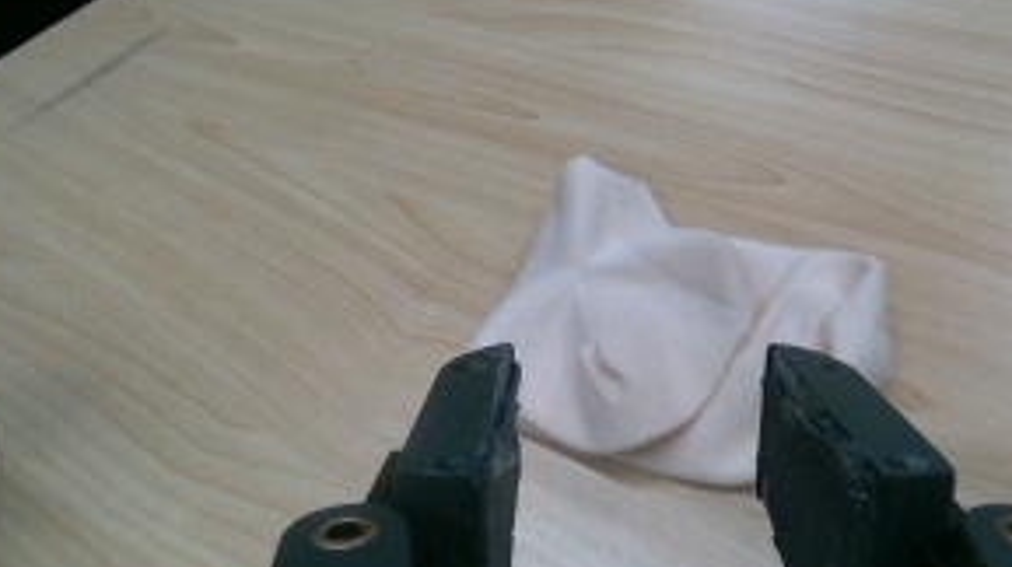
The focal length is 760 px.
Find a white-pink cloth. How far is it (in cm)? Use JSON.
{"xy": [639, 316], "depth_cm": 19.8}
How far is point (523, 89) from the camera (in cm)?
29.8
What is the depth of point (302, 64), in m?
0.336
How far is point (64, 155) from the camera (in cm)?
32.4
